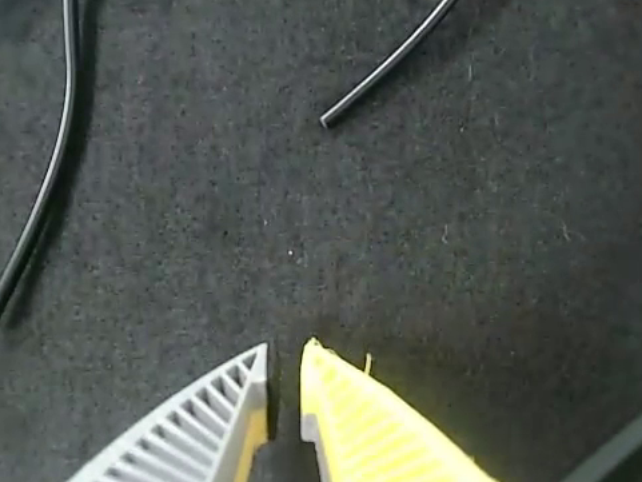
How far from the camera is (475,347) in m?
0.13

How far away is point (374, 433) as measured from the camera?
9.9cm

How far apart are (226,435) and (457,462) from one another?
3.6cm

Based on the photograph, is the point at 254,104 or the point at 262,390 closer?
the point at 262,390

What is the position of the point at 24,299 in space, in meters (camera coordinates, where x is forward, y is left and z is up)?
(0.147, 0.072, -0.014)

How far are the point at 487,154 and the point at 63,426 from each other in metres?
0.12

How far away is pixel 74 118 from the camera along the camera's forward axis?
0.15 meters

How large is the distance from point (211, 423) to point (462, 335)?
6.1cm

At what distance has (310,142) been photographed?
14.6 centimetres

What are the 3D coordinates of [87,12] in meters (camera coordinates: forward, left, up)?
(0.159, 0.061, 0.059)

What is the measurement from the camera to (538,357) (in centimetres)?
13.2

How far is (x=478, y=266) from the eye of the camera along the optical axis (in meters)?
0.14

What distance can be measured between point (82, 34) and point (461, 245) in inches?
4.33

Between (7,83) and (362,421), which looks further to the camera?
(7,83)

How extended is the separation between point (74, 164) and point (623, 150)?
0.13m

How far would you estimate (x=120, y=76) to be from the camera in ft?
0.51

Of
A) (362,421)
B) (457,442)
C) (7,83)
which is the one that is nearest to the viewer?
(362,421)

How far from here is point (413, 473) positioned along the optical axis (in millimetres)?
91

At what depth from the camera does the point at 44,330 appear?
0.14 m

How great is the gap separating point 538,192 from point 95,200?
105 millimetres

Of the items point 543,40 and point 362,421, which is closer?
point 362,421

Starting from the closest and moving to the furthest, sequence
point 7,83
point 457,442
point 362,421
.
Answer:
1. point 362,421
2. point 457,442
3. point 7,83

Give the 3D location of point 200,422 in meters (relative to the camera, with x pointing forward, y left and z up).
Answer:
(0.101, 0.020, -0.031)
